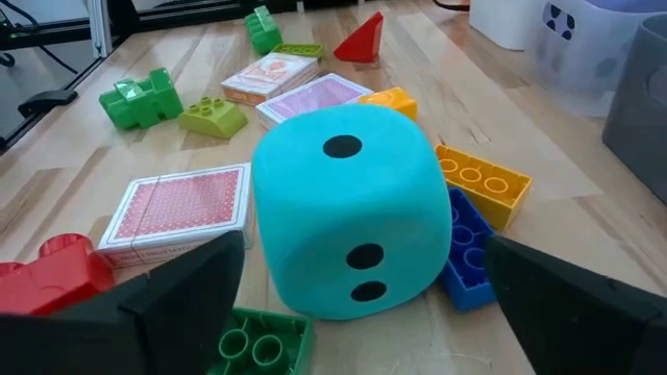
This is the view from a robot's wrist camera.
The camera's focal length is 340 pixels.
<question>In which horizontal direction must the grey bin at 636,129 be translated to be centred in the frame?</question>
<answer>left</answer>
<question>Imagine the robot picked up the cyan die and placed it at the yellow brick at 392,98. Would it have moved the object closer to the camera or farther from the camera?</question>
<answer>farther</answer>
<question>I need the pink-backed card pack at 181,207 at the cyan die. Do I move it left or right in the picture?</question>
<answer>right</answer>
<question>If the goal is alignment with the yellow brick at 392,98, is the correct sideways move for the gripper right or left?</question>
<answer>right</answer>
<question>In the wrist camera image, which vertical direction is the cyan die from the yellow brick at 392,98? Reply with down or up.</question>
<answer>down</answer>
<question>relative to the pink-backed card pack, is the grey bin at 636,129 down or up in the photo</question>
<answer>up</answer>
